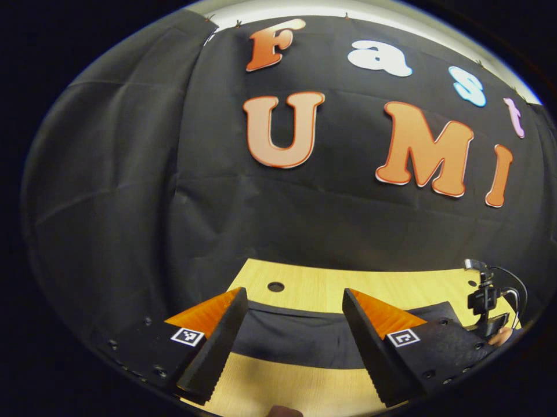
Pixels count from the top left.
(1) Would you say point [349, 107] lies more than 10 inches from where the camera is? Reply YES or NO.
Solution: YES
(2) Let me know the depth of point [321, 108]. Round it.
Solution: Approx. 22 inches
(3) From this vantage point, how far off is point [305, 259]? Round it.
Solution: Approx. 30 inches
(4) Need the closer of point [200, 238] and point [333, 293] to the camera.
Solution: Point [333, 293]
